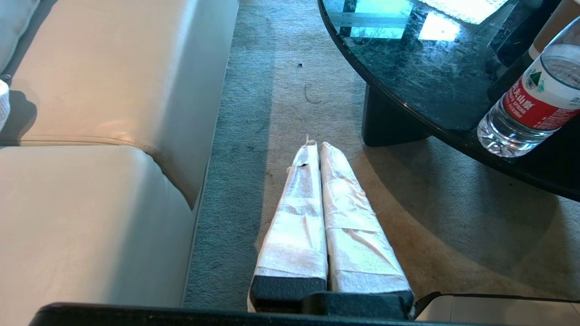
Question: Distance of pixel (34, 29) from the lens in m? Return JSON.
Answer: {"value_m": 0.492}

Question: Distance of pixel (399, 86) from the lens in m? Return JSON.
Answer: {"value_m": 0.435}

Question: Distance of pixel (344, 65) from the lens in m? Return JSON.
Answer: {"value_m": 1.096}

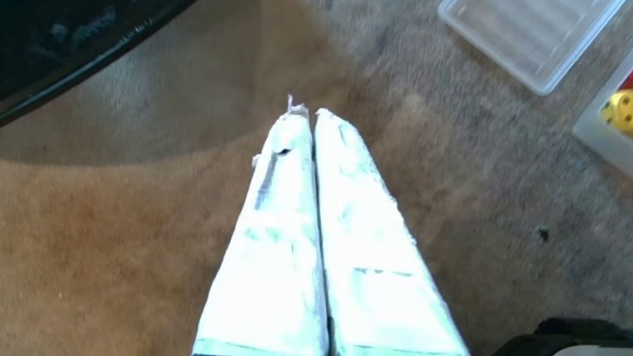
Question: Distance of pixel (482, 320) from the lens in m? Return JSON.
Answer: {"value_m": 0.692}

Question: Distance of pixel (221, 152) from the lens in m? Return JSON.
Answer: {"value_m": 0.694}

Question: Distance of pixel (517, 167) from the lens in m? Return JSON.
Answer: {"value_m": 0.728}

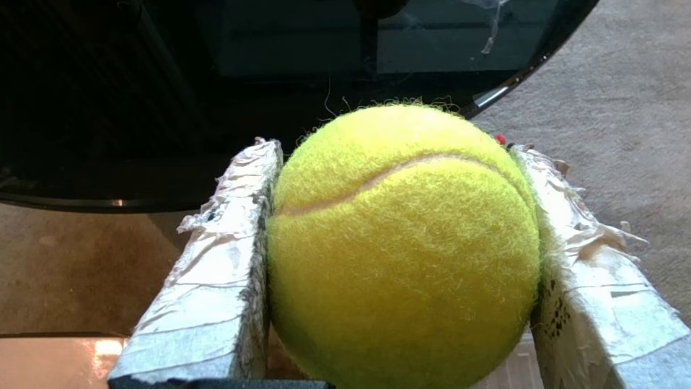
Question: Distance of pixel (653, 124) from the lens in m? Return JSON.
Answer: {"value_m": 0.808}

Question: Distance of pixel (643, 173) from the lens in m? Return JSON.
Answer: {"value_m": 0.771}

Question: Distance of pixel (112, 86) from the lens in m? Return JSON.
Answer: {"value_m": 0.375}

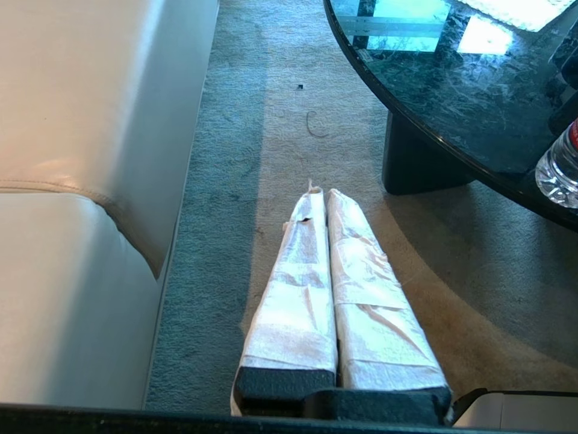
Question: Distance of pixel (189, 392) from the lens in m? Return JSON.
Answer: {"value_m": 0.693}

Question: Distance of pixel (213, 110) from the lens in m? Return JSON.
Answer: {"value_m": 1.069}

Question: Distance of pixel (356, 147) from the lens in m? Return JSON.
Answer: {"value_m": 0.994}

